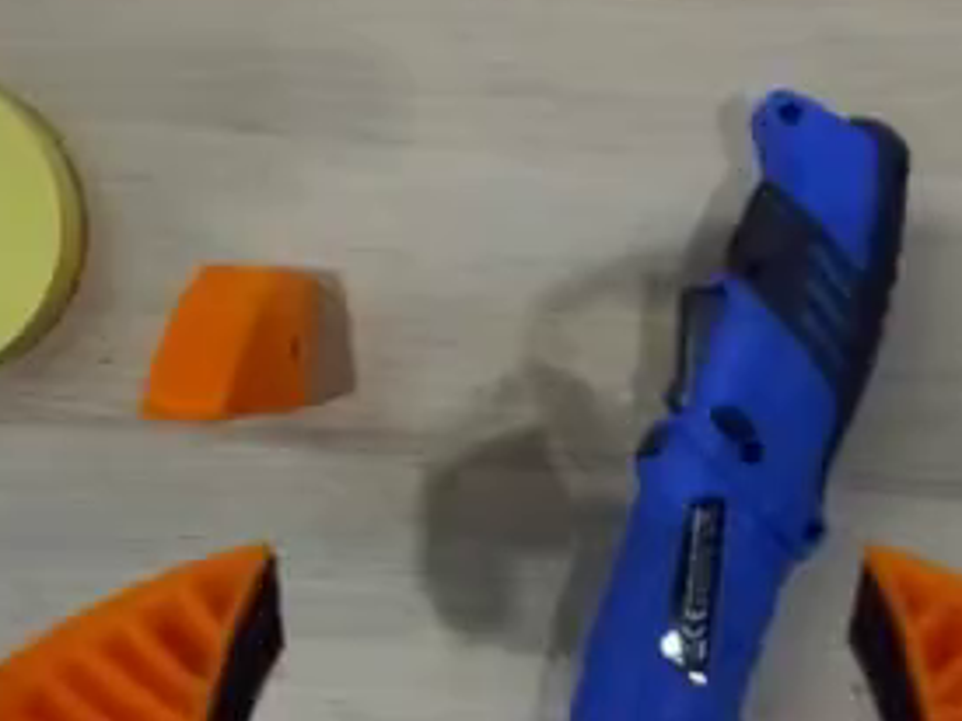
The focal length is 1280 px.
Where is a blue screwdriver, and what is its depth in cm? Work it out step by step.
Location: (757, 488)
Edge pixels: (635, 456), (819, 511)
Apparent size = √((819 − 635)² + (511 − 456)²) = 192 px
Real size ≈ 5.2 cm
Distance from the camera = focal length × real size ÷ apparent size = 1280 × 5.2 ÷ 192 = 34.7 cm
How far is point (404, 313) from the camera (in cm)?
37.9
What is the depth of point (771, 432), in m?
0.338
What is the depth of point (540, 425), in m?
0.381
